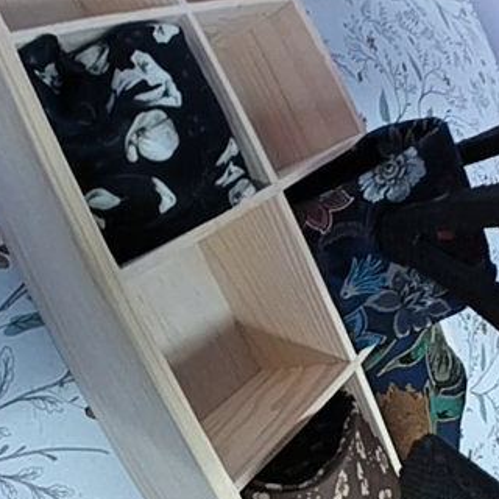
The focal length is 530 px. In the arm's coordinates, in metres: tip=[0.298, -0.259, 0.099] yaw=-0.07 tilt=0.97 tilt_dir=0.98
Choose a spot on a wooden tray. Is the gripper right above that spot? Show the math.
Wooden tray: at (206, 346)
Going straight down, the gripper lands at: (18, 433)
Error right in the picture: about 0.079 m
Error up in the picture: about 0.035 m
Picture right, in the arm's axes = (cos(yaw), sin(yaw)) = (cos(-0.07), sin(-0.07)) = (0.998, -0.070)
Picture up, in the arm's axes = (-sin(yaw), cos(yaw)) = (0.070, 0.998)
Move = error right * picture right + error up * picture up = 0.079 * (0.998, -0.070) + 0.035 * (0.070, 0.998) = (0.081, 0.029) m
Target = tip + move = (0.298, -0.259) + (0.081, 0.029) = (0.379, -0.230) m
Length of the move = sqrt(0.081^2 + 0.029^2) = 0.086 m
Lined up (within 0.02 m)? 0.086 >= 0.02, so no
